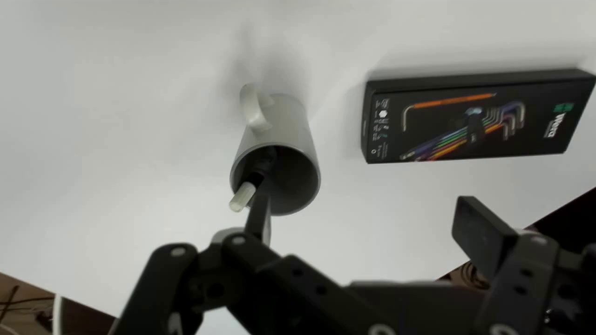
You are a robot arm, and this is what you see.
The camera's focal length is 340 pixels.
Pixel x=355, y=126 is at a depth of 42.5 centimetres.
The straight-line distance between pixel x=355, y=126 and the marker @ x=242, y=196 is 18.4 centimetres.
The range from the camera to the marker @ x=242, y=196 is 31.0 centimetres.
